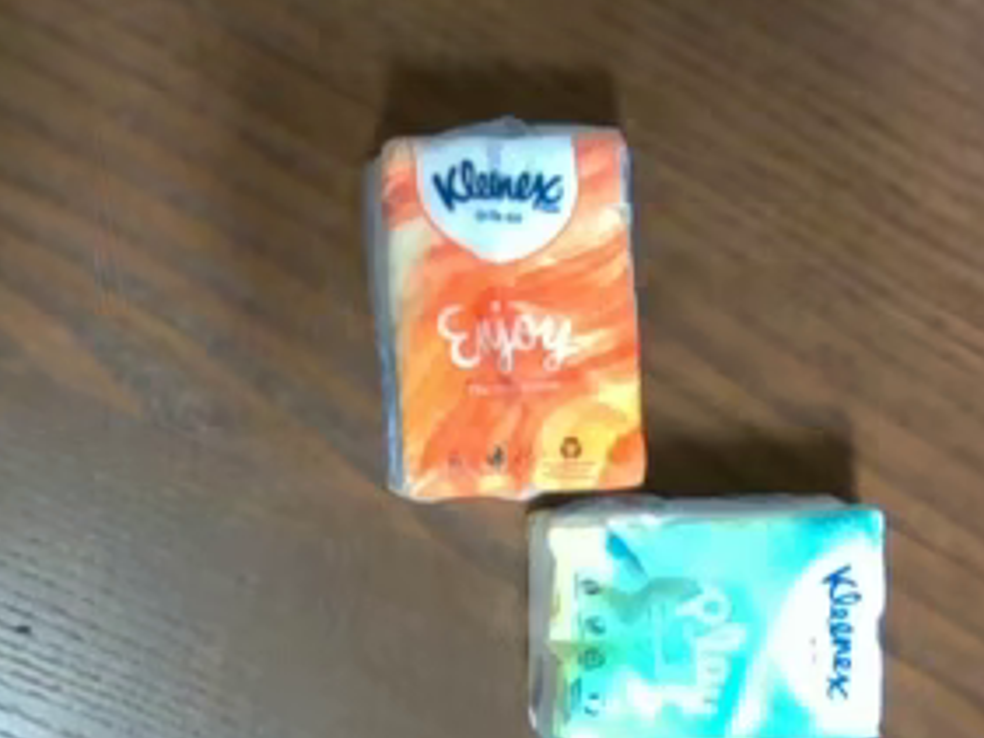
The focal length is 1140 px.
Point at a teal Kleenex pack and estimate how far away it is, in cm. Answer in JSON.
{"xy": [705, 624], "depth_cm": 23.7}
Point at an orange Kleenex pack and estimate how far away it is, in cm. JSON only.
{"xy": [506, 313], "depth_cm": 23.1}
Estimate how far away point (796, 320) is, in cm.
26.6
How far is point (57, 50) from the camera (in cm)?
24.6
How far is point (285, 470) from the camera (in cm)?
25.9
